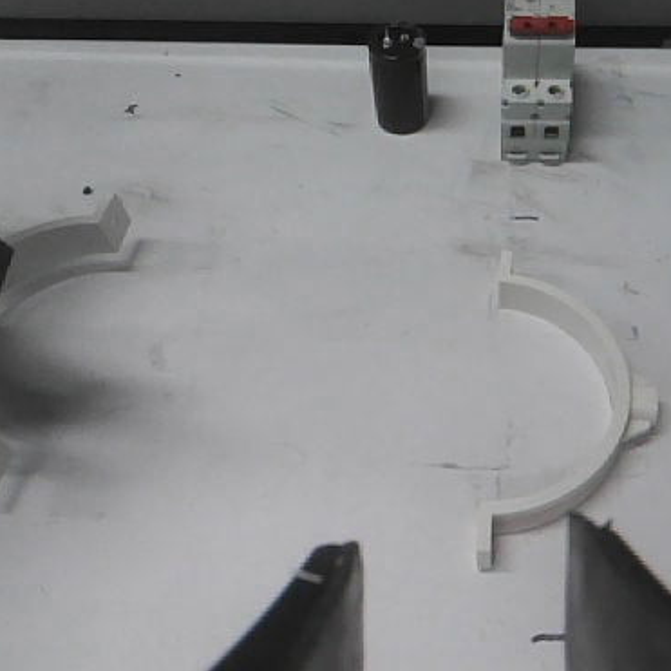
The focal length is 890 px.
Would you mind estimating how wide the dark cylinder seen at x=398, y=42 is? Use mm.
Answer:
28
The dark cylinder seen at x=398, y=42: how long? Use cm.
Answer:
5.6
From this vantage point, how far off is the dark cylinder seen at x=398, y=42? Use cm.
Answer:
45.8
